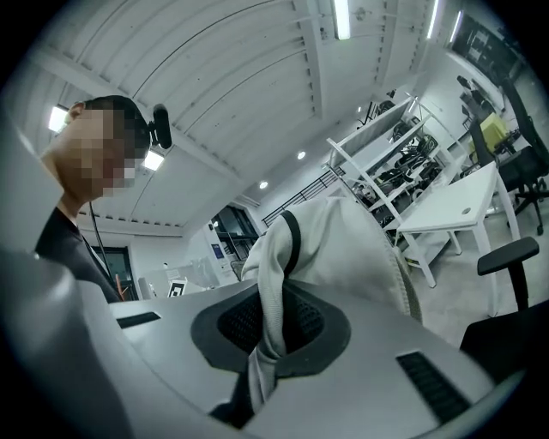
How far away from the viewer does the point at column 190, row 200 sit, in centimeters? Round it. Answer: About 227 centimeters.
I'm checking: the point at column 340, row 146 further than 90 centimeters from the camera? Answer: yes
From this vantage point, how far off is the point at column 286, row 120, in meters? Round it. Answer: 1.97 meters or so.
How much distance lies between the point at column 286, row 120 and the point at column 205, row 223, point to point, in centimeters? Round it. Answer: Close to 269 centimeters.
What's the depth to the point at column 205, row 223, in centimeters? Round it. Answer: Approximately 273 centimeters.
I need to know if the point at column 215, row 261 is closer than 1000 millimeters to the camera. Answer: no
